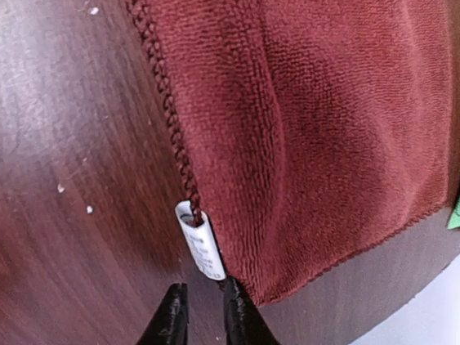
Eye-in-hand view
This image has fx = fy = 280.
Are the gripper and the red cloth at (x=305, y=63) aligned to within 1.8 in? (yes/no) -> no
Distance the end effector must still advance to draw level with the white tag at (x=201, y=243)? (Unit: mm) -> 9 mm
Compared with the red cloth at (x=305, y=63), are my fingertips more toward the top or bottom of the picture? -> bottom
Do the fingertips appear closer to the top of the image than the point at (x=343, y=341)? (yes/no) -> yes
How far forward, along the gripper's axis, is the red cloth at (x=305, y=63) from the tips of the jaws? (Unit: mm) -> 25 mm
